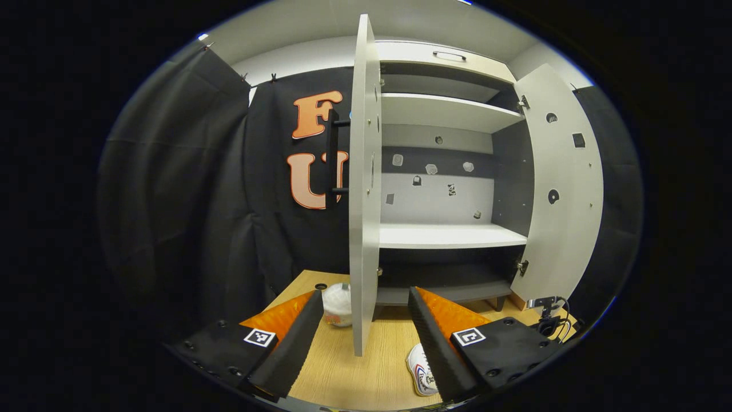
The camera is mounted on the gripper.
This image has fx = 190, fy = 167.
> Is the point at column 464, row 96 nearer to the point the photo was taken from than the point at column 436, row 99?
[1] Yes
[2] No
[2] No
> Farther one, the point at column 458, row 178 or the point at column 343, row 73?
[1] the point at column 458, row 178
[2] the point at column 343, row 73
[2] the point at column 343, row 73
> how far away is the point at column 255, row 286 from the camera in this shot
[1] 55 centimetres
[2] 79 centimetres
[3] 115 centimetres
[2] 79 centimetres
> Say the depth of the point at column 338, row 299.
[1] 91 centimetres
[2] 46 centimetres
[2] 46 centimetres
